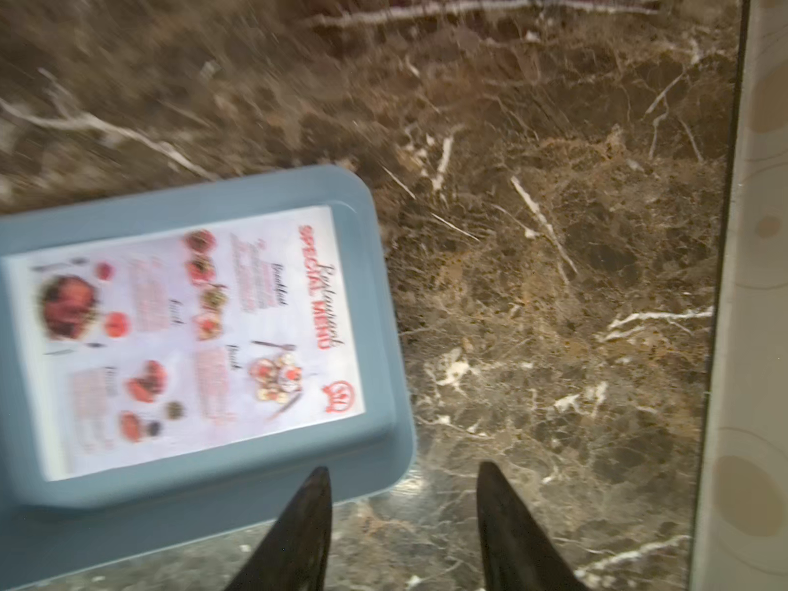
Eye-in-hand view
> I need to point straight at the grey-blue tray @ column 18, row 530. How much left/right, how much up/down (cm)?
left by 24.7cm, down by 13.3cm
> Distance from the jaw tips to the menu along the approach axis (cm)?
approx. 12.2cm
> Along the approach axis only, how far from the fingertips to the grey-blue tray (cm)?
approx. 6.1cm
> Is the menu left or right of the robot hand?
left
